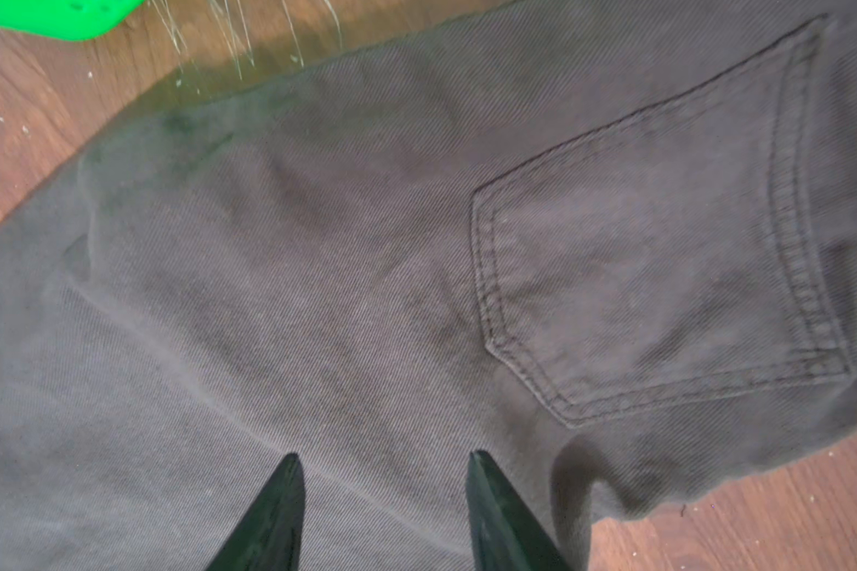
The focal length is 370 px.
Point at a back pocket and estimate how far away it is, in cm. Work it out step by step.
Location: (650, 286)
Edges: (473, 260), (805, 203)
Size in pixels = √((805 − 473)² + (260 − 203)²) = 337 px
Actual size ≈ 13.4 cm
Depth = focal length × actual size ÷ size in pixels = 370 × 13.4 ÷ 337 = 14.7 cm
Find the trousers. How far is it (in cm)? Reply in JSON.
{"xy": [558, 235], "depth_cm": 15.5}
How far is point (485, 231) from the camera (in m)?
0.157
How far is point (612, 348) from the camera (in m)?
0.160
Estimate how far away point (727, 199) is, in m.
0.149
